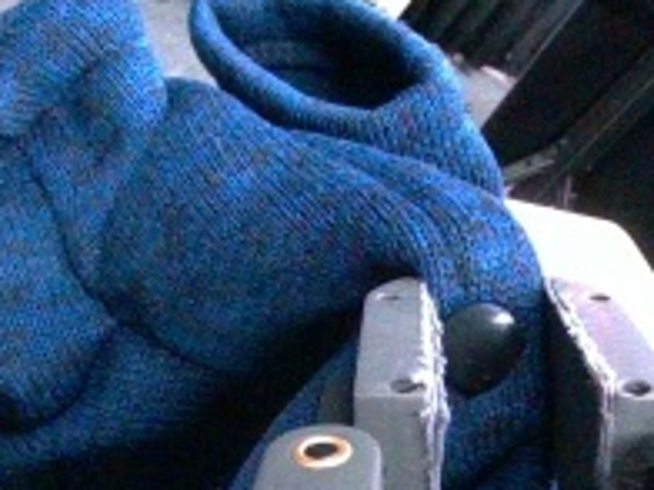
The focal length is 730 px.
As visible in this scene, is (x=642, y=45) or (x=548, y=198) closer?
(x=642, y=45)

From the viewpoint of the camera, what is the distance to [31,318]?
137mm

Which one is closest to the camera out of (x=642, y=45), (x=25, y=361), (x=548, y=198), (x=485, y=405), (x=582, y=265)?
(x=485, y=405)

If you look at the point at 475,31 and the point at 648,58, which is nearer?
the point at 648,58

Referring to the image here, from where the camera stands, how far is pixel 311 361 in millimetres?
124

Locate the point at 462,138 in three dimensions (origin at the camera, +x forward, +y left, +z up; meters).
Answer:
(0.137, -0.026, 0.020)

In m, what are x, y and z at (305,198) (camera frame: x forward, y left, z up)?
(0.122, 0.003, 0.008)

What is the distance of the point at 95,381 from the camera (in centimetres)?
13.9

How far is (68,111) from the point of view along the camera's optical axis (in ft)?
0.489

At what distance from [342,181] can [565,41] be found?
1613 millimetres

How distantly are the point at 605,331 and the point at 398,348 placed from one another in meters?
0.027

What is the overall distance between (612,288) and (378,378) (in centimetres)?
68.0

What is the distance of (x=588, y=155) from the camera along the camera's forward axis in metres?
1.756

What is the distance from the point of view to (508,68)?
271.7cm

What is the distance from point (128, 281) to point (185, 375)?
2.0 centimetres

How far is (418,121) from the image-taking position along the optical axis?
0.138 metres

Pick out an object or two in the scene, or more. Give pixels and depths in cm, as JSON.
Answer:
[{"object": "button", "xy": [482, 345], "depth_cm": 10.2}, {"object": "blue knit", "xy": [131, 228], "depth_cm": 13.8}]

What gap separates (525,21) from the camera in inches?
101.54
